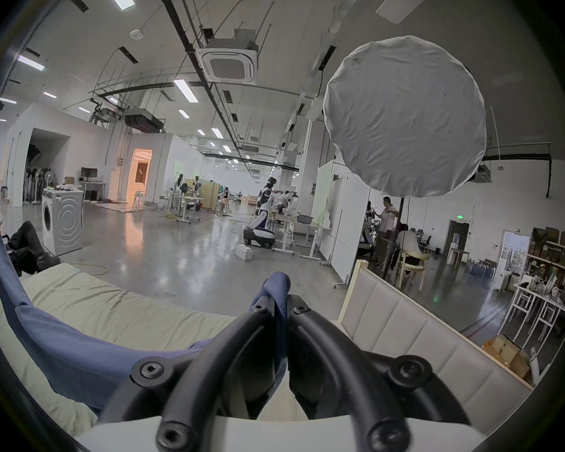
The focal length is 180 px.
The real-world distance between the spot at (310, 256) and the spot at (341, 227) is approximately 100 cm.
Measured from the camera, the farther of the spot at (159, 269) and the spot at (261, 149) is the spot at (261, 149).
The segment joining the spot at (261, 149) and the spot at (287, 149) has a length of 116 cm.
